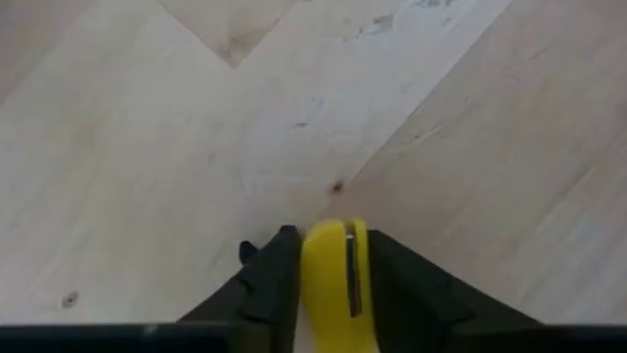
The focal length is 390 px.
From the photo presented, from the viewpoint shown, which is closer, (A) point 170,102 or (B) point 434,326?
(B) point 434,326

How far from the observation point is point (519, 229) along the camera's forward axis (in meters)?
0.100

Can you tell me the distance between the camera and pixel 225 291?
2.71 inches

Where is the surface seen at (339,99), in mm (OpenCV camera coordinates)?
(6, -20, 99)

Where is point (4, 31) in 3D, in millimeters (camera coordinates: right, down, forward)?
(-84, -39, 99)

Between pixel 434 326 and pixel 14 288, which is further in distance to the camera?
pixel 14 288

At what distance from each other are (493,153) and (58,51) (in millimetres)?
117

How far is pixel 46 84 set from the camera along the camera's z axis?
0.326ft

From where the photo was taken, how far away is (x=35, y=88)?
0.099m

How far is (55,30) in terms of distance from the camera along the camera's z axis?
0.099 m

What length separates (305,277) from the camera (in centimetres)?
9.3

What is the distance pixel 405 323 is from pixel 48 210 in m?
0.096

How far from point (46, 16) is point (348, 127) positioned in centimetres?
8.6

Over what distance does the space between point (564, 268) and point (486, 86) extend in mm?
50

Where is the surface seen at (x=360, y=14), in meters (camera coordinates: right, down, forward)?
(0.012, -0.041, 0.098)

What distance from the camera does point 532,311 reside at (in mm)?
101

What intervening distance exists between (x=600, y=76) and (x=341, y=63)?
0.064 meters

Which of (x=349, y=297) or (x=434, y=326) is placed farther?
(x=349, y=297)

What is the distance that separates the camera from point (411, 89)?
9.8cm

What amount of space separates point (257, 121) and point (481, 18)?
0.062 meters

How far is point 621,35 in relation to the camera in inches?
3.83
